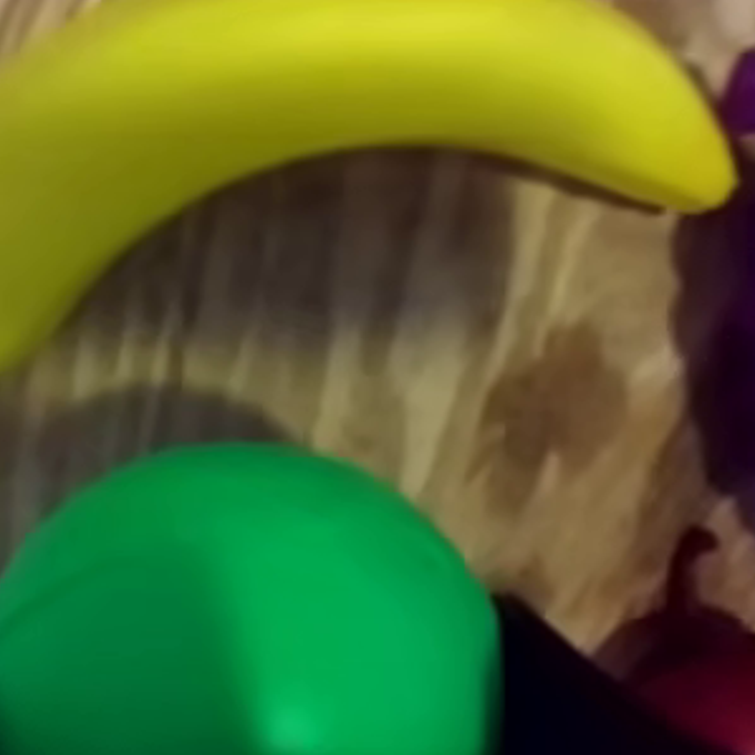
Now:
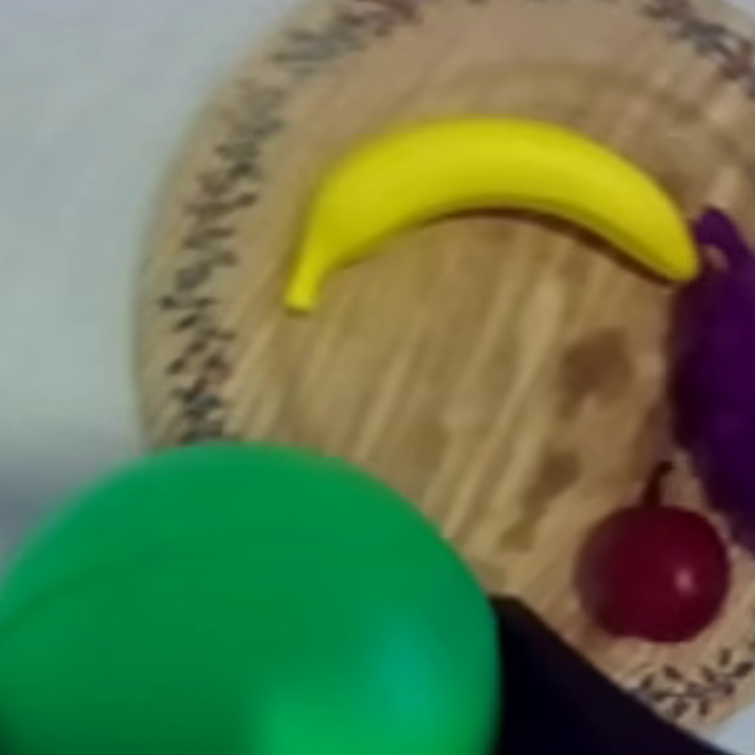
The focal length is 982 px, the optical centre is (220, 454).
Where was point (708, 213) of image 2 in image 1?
[743, 65]
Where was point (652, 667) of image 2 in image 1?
out of view
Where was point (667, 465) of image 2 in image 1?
[700, 535]
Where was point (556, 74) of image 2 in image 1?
out of view
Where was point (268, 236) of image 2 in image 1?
out of view
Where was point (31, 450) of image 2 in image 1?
out of view
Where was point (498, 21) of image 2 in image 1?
out of view
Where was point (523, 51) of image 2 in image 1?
out of view
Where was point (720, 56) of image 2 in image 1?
out of view
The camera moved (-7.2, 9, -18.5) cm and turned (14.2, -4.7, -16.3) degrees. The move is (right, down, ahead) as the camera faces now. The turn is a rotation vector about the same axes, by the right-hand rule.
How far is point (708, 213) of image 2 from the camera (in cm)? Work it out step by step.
In image 1: (743, 65)
Lens distortion: too large to triangulate
Estimated depth ≈ 33.2 cm
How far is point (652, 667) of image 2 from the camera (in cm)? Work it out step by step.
In image 1: out of view, so can't triangulate
Estimated depth ≈ 36.0 cm
